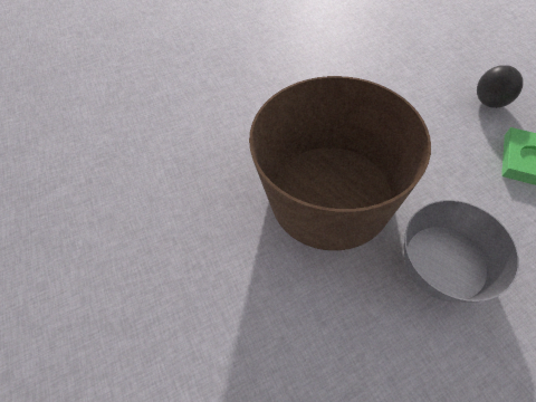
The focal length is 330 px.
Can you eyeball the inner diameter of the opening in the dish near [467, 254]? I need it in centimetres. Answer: 8.0 cm
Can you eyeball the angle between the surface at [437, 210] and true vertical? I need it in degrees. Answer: 13°
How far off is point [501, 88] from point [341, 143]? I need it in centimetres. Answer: 17.4 cm
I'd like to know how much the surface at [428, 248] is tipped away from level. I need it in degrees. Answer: 0°
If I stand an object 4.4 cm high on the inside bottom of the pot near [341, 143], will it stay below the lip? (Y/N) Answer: Y
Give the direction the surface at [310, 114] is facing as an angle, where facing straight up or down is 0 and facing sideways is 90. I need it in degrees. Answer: 83°
